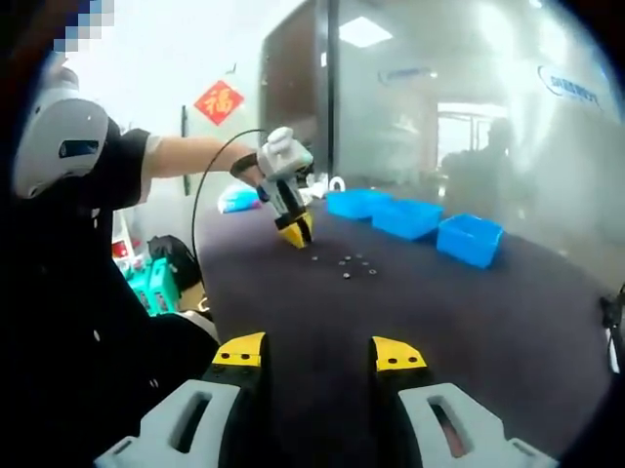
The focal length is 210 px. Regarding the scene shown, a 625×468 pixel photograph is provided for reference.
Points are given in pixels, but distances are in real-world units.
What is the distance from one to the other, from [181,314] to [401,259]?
0.457 metres

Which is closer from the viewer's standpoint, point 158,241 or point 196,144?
point 196,144

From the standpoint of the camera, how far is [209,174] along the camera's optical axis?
152.5 centimetres

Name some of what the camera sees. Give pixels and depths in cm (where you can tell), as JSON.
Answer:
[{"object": "glass wall", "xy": [488, 117]}, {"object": "blue bins", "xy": [410, 216], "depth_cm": 38.1}]

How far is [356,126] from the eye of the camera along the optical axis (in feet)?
2.710

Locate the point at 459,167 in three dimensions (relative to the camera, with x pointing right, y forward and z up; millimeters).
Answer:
(440, 539, 239)

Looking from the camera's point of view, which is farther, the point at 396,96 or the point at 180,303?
the point at 180,303

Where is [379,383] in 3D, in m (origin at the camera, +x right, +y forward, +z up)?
(0.021, 0.064, -0.055)

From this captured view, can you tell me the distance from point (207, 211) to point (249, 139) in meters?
1.227

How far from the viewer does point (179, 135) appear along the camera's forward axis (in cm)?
123.6

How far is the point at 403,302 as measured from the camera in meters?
0.222

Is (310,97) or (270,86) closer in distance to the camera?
(310,97)

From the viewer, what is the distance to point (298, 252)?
1.157 feet

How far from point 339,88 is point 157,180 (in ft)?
5.110

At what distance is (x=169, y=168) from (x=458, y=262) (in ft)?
1.765

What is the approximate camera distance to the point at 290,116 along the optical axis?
1312 mm

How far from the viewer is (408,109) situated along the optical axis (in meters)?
0.607

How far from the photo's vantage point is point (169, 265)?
47.83 inches
